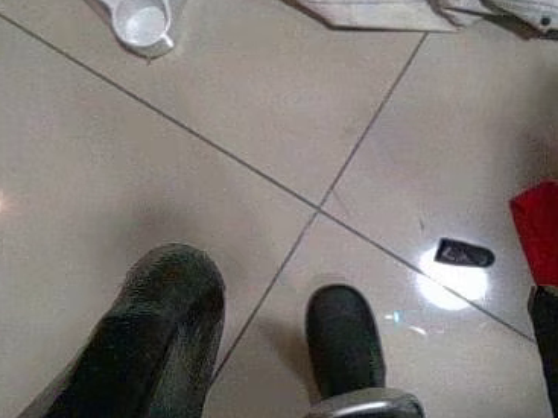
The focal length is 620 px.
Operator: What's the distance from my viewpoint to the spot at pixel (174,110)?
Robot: 647 millimetres
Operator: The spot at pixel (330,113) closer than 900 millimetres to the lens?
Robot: Yes
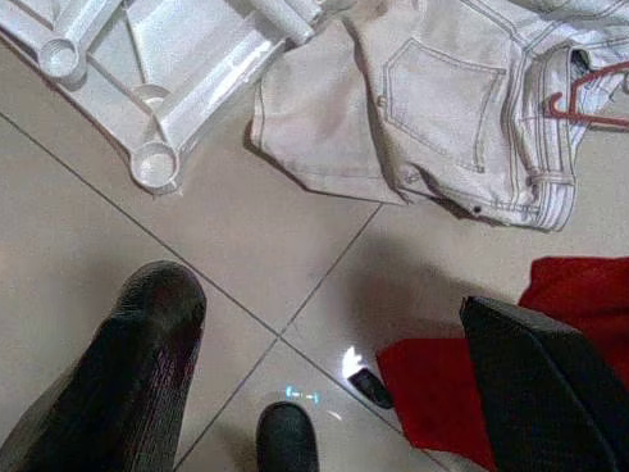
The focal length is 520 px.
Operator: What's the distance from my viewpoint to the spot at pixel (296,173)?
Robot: 644 millimetres
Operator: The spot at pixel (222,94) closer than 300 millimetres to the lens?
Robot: No
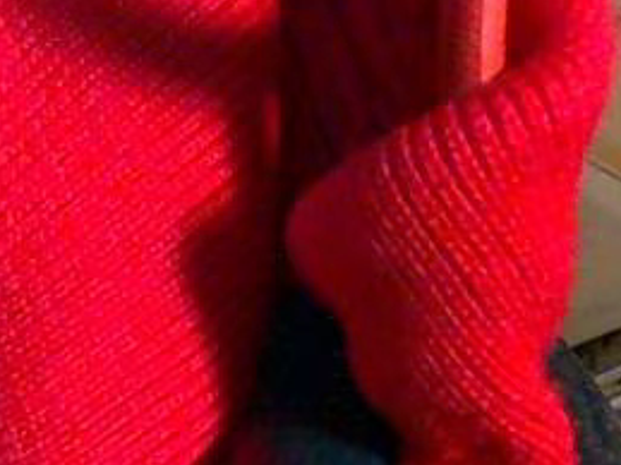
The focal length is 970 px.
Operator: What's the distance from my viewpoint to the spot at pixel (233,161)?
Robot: 82 millimetres
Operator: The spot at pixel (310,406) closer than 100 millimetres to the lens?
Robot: Yes
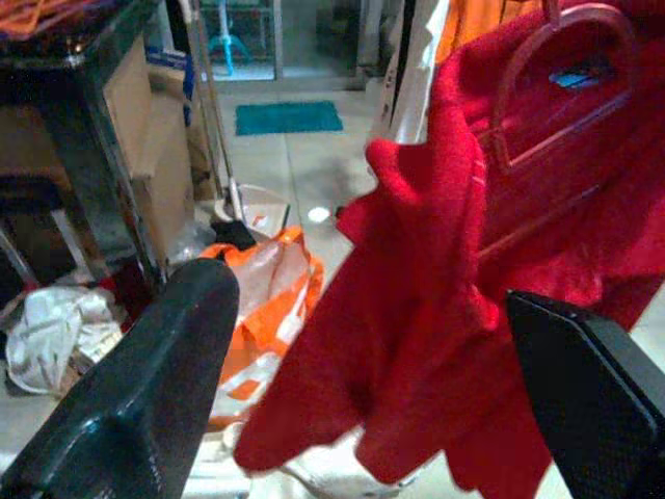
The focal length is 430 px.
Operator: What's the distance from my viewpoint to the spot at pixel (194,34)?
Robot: 1083 millimetres
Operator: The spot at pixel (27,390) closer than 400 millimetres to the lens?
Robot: No
